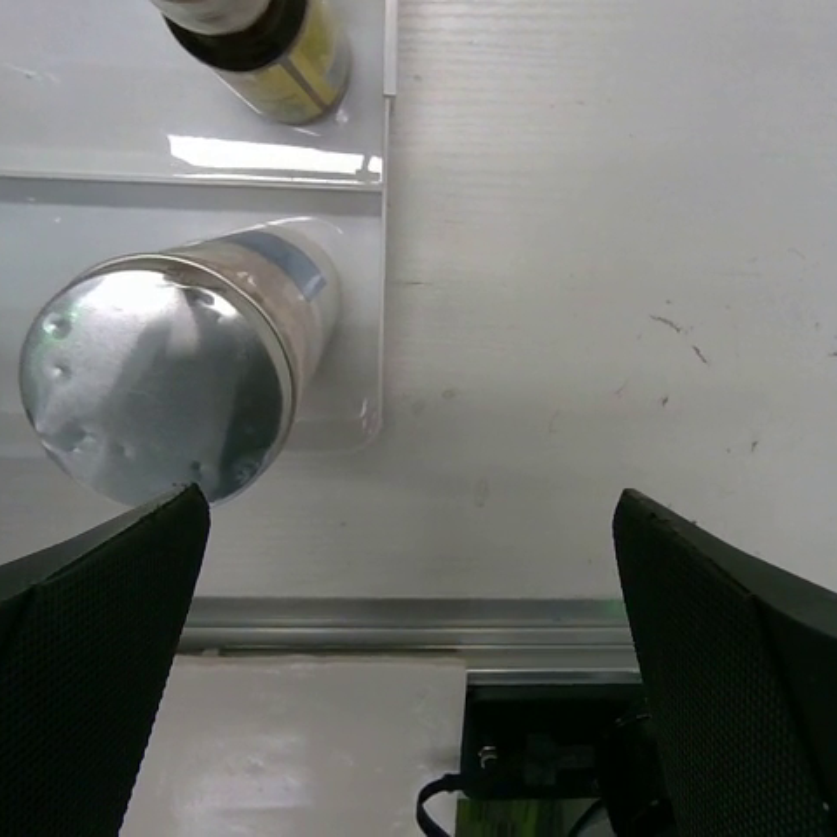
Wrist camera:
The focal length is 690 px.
> In this wrist-cam shot, is the slim dark yellow-labelled bottle near (276, 51) right of the fingers?
no
> How far does the hand need to go straight ahead to be even with the slim dark yellow-labelled bottle near (276, 51)?
9.8 centimetres
